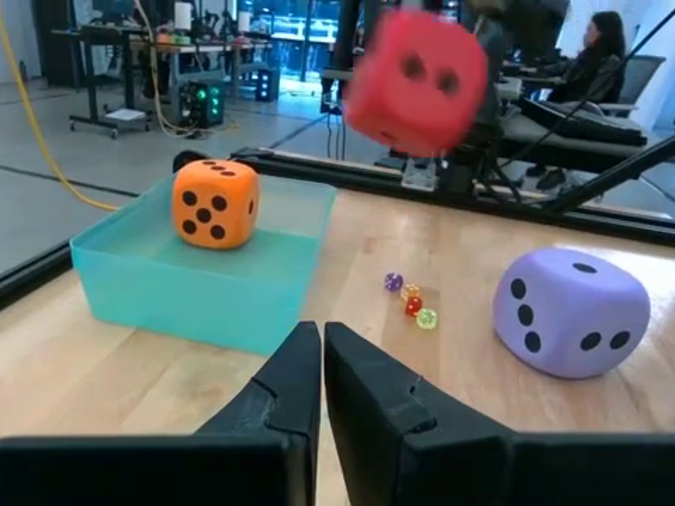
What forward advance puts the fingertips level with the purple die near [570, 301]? ~199 millimetres.
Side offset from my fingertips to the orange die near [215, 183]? Left by 75 millimetres.
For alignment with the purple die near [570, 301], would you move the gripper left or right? Right.
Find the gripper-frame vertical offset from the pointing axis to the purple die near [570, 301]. Down by 84 millimetres.
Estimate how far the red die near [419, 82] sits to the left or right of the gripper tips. Right by 87 millimetres.
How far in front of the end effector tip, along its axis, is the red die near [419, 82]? ~239 millimetres.
